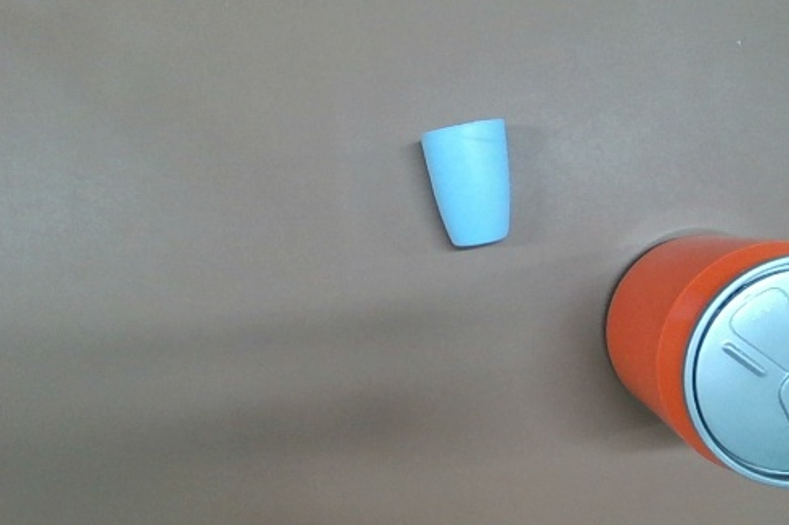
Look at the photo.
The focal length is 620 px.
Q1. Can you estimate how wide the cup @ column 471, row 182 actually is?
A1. 3 inches

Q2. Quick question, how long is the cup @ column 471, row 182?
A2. 4 inches

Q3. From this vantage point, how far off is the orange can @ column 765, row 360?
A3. 17 inches

